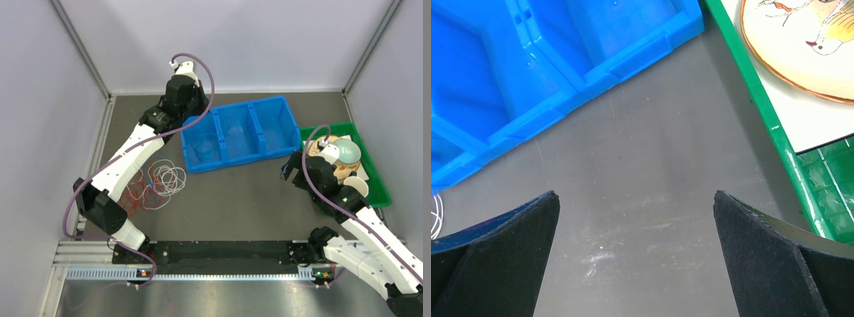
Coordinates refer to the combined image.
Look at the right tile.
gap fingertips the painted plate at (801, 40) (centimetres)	23.4
